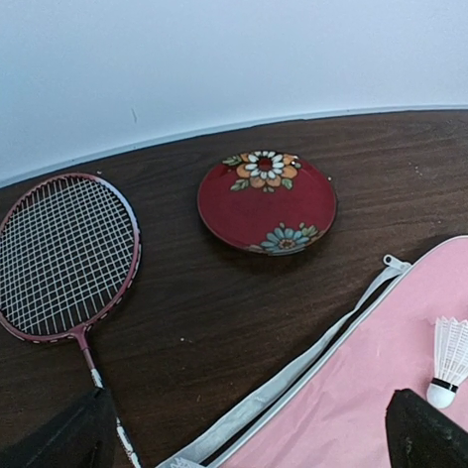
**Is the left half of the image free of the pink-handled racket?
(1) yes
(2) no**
2

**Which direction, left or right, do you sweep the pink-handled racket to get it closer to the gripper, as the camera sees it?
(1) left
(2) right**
2

